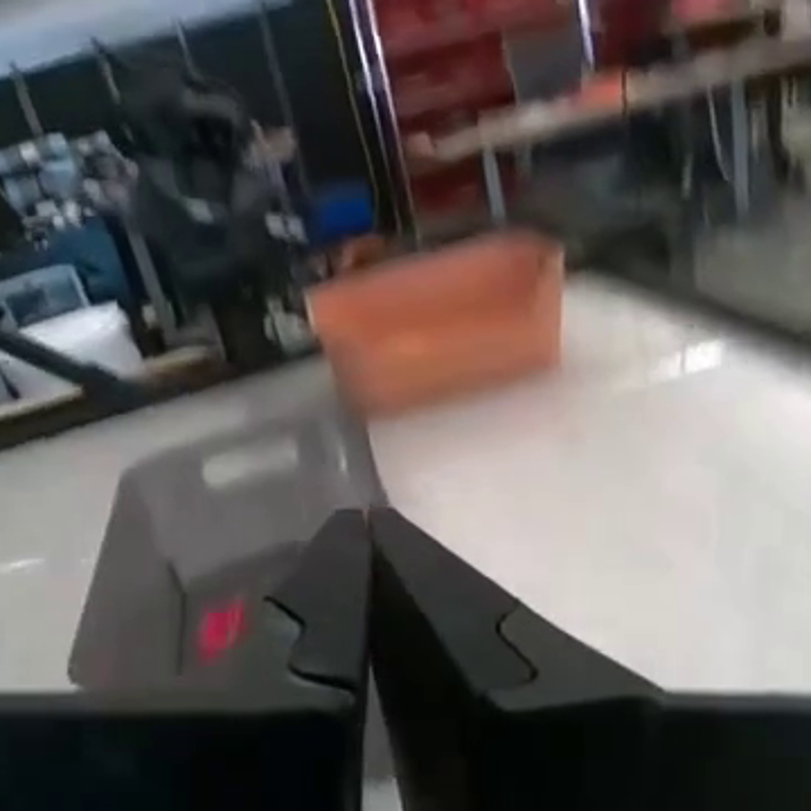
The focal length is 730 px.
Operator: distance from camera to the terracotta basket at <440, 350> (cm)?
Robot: 56.4 cm
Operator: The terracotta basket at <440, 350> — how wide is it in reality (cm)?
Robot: 18.3 cm
